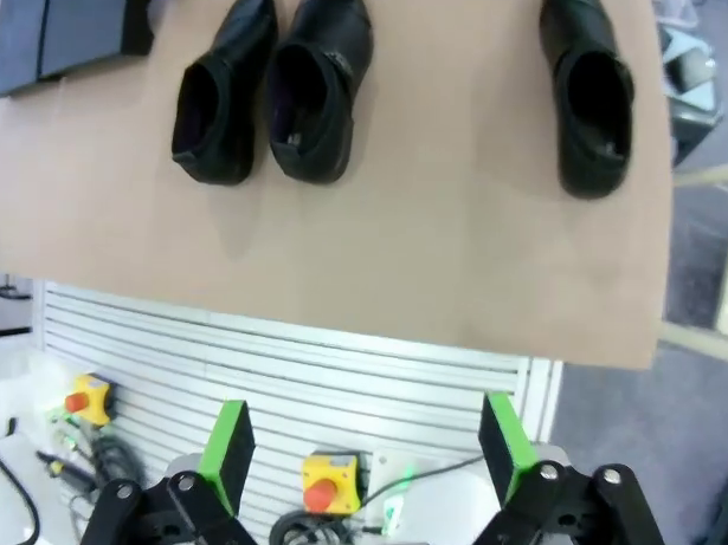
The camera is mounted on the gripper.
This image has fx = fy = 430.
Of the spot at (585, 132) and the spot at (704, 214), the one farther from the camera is the spot at (704, 214).
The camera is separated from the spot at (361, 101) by 45.3 cm.
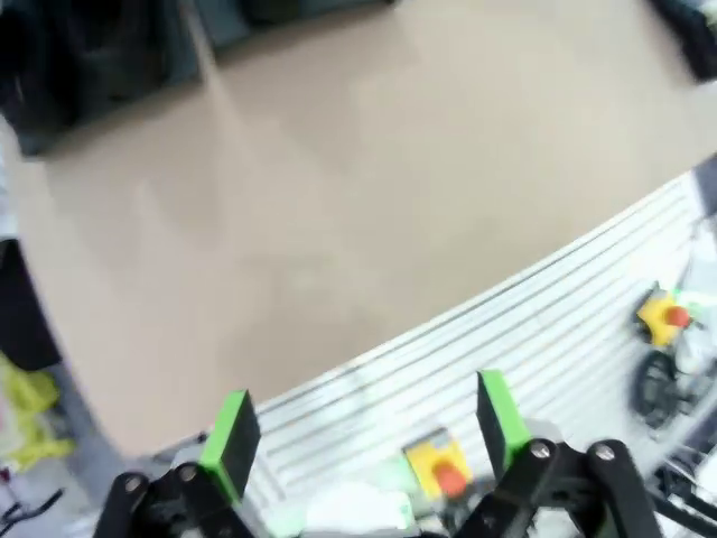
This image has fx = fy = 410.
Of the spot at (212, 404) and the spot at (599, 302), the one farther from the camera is the spot at (599, 302).
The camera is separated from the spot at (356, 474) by 56.7 cm.
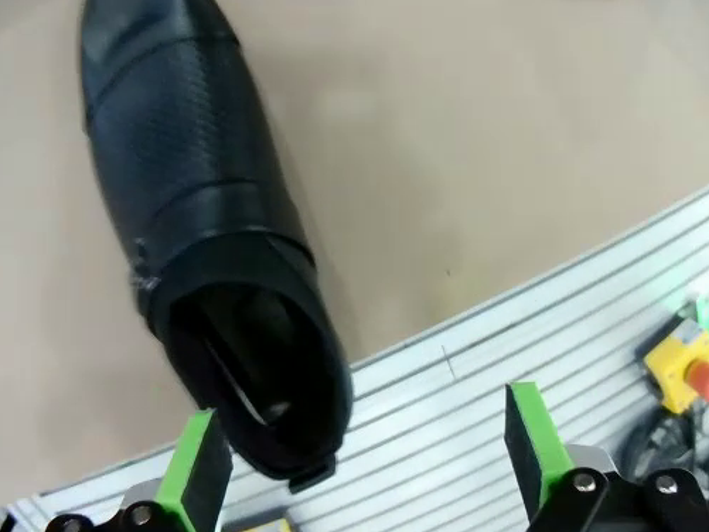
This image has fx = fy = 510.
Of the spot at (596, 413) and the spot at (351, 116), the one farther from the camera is the spot at (596, 413).
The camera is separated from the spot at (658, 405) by 54.4 cm.
